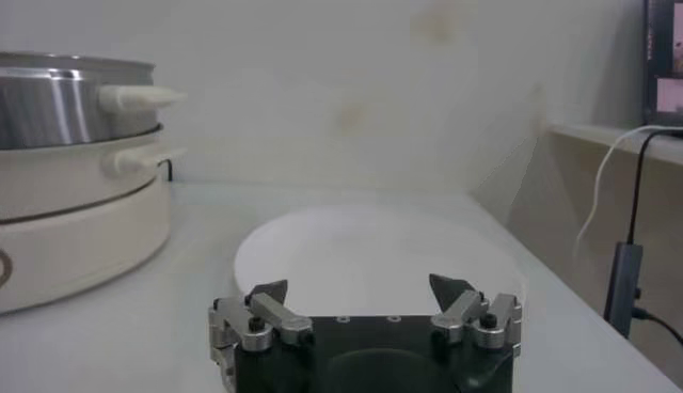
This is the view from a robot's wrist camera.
The estimated distance from the steamer located at (x=64, y=182) to the empty white plate located at (x=384, y=251) is 346 millimeters.
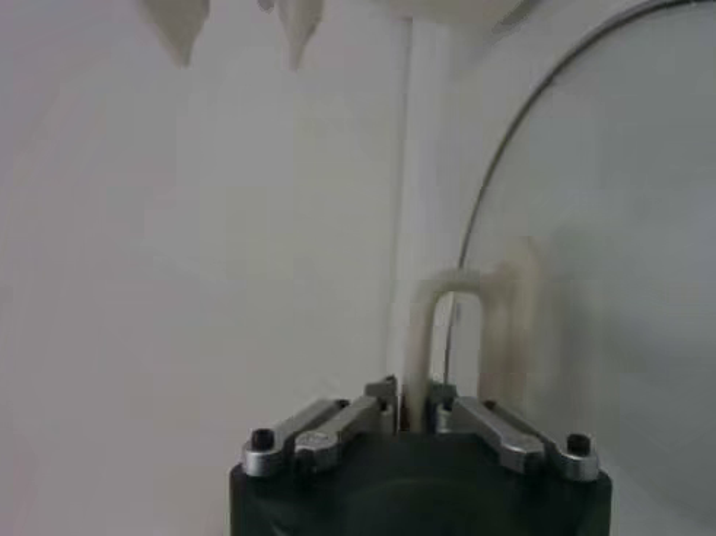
The estimated distance from pixel (x=277, y=121) to the cover located at (x=680, y=293) is 452 millimeters.
